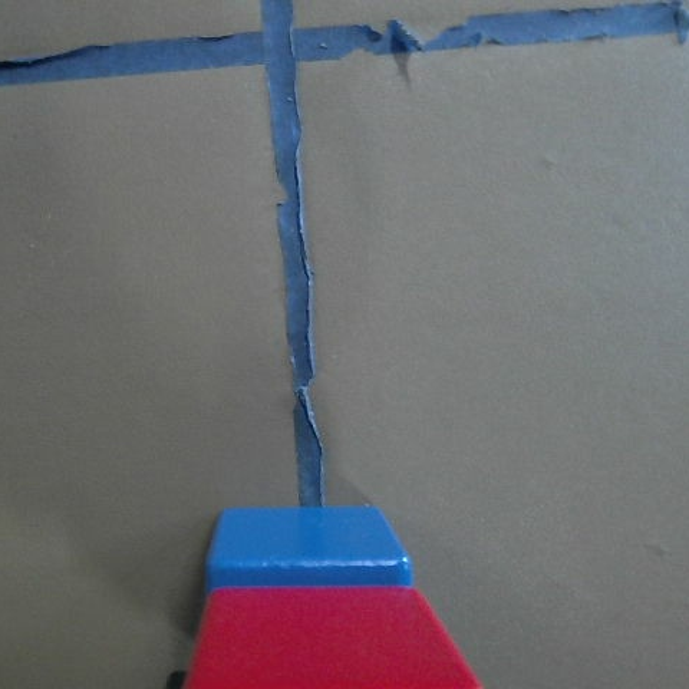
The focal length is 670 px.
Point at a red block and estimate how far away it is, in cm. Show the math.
Location: (350, 638)
Endpoints: (198, 638), (450, 638)
Size in pixels = 450 − 198 = 252 px
Physical size ≈ 5.0 cm
Depth = focal length × physical size ÷ size in pixels = 670 × 5.0 ÷ 252 = 13.3 cm
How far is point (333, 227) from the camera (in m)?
0.206
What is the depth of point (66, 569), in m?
0.209
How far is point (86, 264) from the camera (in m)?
0.206
